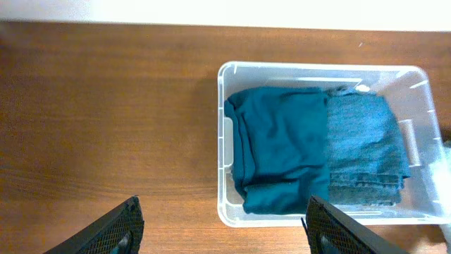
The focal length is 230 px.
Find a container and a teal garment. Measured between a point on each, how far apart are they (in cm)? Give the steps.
Container: pixel (398, 82), depth ~ 45.4 cm
Teal garment: pixel (277, 115), depth ~ 43.3 cm
Difference in the image plane ~ 25.7 cm
Depth difference = 45.4 - 43.3 = 2.1 cm
Total distance = sqrt(difference in the image plane**2 + depth difference**2) = sqrt(25.7**2 + 2.1**2) = 25.8 cm
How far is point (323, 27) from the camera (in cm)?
60.3
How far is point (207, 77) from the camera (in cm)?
55.2
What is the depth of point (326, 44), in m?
0.59
